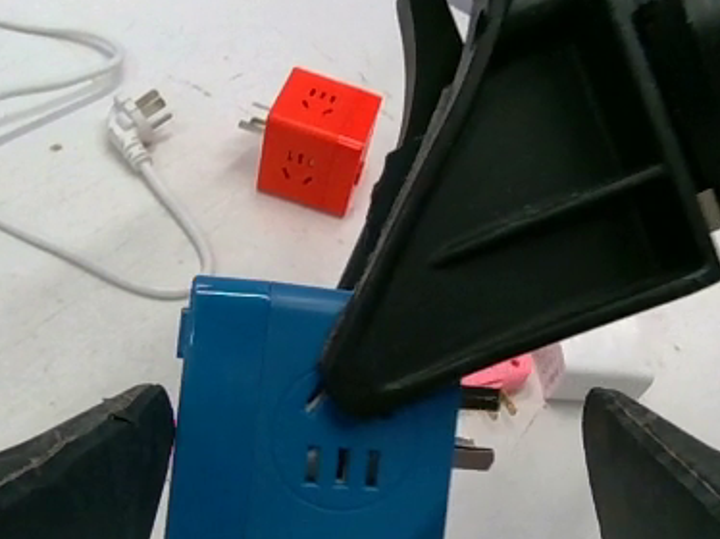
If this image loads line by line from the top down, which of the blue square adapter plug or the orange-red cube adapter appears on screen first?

the orange-red cube adapter

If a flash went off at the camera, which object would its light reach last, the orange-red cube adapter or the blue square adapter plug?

the orange-red cube adapter

